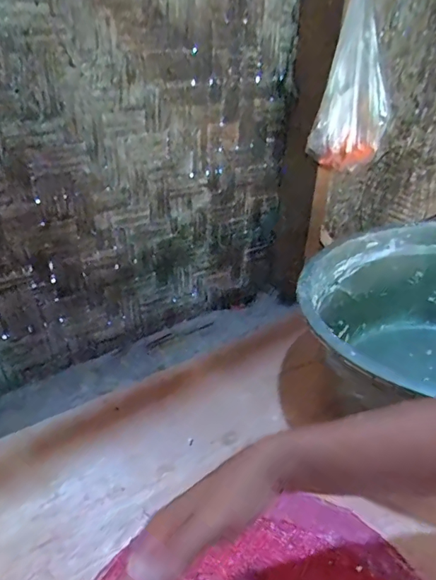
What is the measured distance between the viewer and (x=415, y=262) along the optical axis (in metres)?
0.757

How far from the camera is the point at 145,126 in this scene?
2.572 ft

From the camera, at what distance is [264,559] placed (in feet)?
1.532

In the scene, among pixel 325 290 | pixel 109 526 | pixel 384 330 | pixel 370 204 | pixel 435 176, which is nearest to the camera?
pixel 109 526

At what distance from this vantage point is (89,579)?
454 millimetres

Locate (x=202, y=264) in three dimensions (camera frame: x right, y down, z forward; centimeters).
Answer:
(-3.2, -5.1, 98.3)

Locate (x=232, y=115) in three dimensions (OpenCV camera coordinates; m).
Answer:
(0.026, -0.311, 0.880)

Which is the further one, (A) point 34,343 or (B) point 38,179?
(A) point 34,343

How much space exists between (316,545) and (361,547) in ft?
0.152

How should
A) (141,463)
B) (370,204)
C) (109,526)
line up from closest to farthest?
(109,526) < (141,463) < (370,204)

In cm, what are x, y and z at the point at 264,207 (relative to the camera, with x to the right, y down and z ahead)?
(9.8, -17.1, 100.8)

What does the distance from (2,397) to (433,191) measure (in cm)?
119.4

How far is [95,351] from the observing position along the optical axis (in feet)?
2.945

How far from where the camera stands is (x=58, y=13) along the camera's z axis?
2.108ft

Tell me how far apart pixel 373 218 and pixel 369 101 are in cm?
40.9

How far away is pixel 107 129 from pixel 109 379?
0.426 meters

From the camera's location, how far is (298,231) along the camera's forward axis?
103.5 cm

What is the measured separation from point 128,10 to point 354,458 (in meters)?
0.654

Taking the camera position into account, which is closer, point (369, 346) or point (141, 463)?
point (141, 463)

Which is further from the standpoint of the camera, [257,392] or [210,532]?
[257,392]

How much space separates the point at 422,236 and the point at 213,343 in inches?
16.61

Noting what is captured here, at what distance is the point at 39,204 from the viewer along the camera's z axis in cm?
73.8

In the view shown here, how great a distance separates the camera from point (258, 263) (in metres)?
1.068
